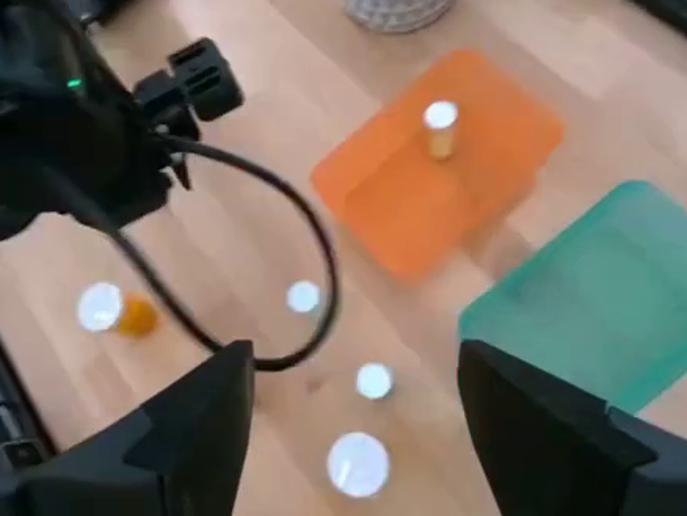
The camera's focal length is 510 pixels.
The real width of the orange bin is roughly 0.19 meters.
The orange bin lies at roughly 0.49 meters from the camera.
